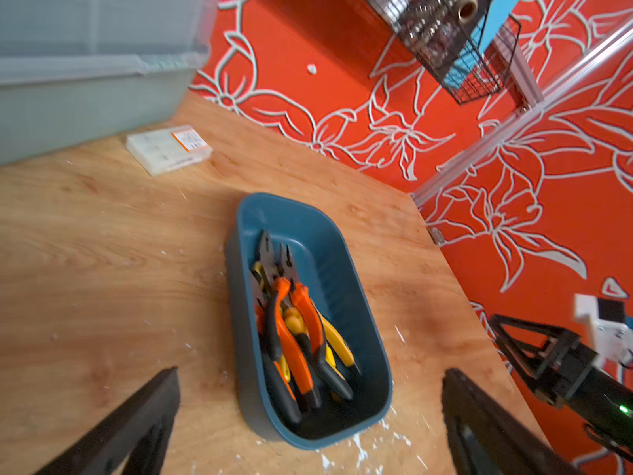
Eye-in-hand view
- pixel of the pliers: [292, 329]
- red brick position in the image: can't see any red brick
